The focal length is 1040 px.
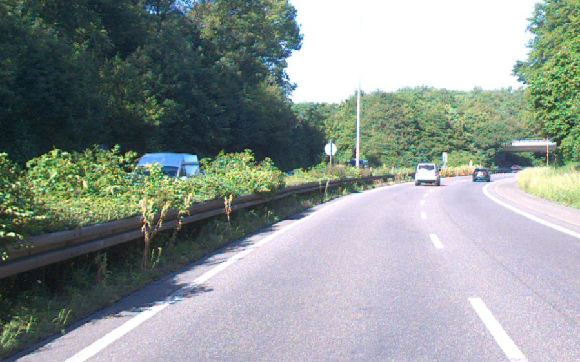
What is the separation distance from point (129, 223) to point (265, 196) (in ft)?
47.6

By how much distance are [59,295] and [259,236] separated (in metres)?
10.8

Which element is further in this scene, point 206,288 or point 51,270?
point 206,288

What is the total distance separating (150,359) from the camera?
28.0 feet

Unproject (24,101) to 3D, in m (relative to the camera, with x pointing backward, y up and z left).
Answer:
(-56.25, 3.99, 13.72)

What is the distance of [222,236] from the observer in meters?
21.5

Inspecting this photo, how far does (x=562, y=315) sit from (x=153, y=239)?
6.18 m

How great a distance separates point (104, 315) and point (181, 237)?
8.83 m

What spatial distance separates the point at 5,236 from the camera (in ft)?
30.3

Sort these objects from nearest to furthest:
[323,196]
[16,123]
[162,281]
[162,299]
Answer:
[162,299] → [162,281] → [323,196] → [16,123]

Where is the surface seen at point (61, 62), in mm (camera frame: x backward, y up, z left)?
(-61580, 6522, 12970)

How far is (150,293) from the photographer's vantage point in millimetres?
12715

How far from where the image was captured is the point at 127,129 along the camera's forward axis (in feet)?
249

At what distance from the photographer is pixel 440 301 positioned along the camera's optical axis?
40.0 ft

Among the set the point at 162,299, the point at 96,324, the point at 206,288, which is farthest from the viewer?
the point at 206,288

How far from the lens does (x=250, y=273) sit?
15.1m

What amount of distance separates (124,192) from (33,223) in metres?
6.79

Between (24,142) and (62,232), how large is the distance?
47.9 m

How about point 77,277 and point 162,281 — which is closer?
point 77,277

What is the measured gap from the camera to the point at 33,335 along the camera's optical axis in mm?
9122

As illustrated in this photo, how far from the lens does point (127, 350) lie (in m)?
8.91

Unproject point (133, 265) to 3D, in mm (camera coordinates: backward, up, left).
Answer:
(-15011, -1135, 2165)
